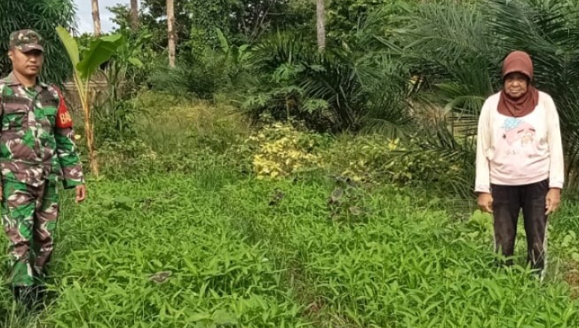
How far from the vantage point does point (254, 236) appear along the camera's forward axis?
656 centimetres

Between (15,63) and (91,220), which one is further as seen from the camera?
(91,220)

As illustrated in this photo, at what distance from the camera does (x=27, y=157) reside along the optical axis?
499 centimetres

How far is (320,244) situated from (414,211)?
2251 mm

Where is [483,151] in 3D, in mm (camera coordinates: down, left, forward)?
(-77, -1258, 4976)

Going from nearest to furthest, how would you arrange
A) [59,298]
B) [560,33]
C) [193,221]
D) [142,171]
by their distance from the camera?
[59,298] < [193,221] < [560,33] < [142,171]

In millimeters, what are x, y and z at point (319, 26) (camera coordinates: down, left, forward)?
(-3960, -882, 22674)

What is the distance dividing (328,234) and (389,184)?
12.4 feet

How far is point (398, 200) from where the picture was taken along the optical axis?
8195 millimetres

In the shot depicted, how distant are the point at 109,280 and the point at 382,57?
27.0 ft

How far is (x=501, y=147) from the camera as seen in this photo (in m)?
4.88

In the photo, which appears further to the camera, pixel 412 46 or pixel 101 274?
pixel 412 46

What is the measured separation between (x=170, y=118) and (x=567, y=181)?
349 inches

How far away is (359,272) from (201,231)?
146cm

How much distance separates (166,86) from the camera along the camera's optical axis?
2032 cm

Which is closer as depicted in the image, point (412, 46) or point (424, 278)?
point (424, 278)

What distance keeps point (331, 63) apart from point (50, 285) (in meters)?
8.92

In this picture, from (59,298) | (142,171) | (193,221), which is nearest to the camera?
(59,298)

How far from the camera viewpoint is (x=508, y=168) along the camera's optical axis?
191 inches

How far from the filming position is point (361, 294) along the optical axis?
426 centimetres

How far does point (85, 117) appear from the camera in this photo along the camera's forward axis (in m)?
11.2

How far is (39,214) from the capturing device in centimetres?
510

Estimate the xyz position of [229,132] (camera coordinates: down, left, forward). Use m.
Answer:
(-0.53, 1.02, 13.35)
